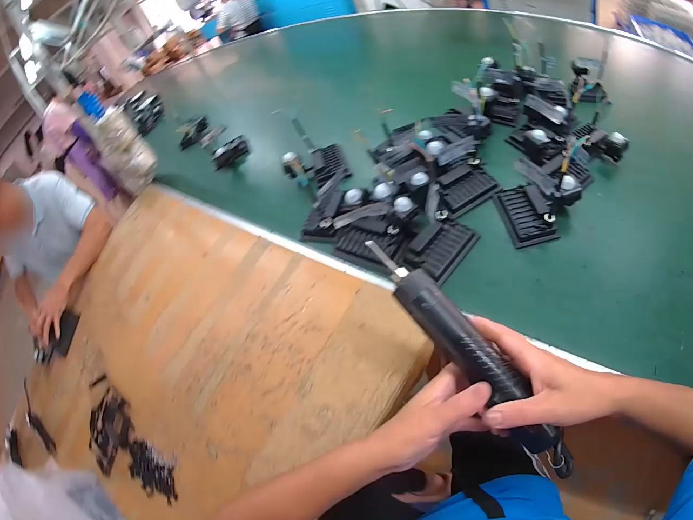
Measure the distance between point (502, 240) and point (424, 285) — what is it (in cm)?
25.6

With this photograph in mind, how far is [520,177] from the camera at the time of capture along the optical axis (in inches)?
19.06

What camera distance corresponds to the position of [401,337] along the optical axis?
0.380 metres

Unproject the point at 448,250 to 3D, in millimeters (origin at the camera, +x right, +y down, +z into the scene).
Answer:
(140, -13, 442)

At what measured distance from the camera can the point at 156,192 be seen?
871 mm

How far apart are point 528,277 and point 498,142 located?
0.957ft

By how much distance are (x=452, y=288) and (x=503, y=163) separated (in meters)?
0.267

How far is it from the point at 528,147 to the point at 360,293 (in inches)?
14.98

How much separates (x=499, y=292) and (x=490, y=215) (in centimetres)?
13.5

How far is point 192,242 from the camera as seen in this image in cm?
63.5

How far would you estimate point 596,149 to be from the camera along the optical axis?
464 mm

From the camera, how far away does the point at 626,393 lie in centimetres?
17.4

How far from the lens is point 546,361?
0.208 metres

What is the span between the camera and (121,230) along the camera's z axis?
81.7cm

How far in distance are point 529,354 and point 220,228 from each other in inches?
23.01

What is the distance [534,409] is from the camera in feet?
0.618

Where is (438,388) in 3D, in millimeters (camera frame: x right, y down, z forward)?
(72, 103, 243)

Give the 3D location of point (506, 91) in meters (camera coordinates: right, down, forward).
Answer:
(0.346, -0.370, 0.595)
